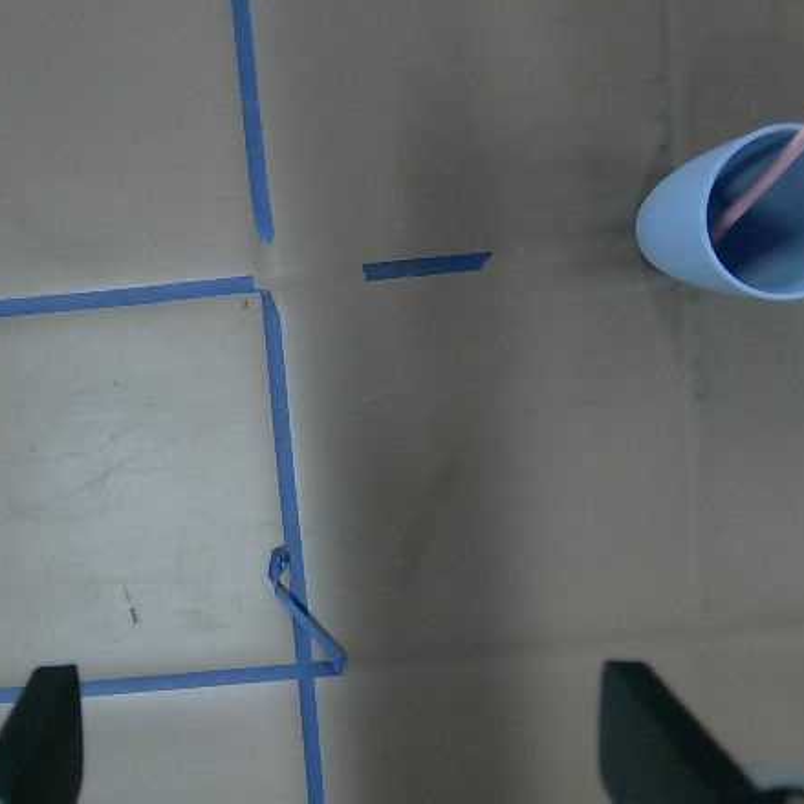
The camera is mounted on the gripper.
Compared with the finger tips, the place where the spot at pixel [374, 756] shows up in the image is lower.
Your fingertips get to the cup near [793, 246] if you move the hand 24.2 cm to the right, 9.0 cm up and 26.8 cm forward.
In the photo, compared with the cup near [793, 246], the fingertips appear lower.
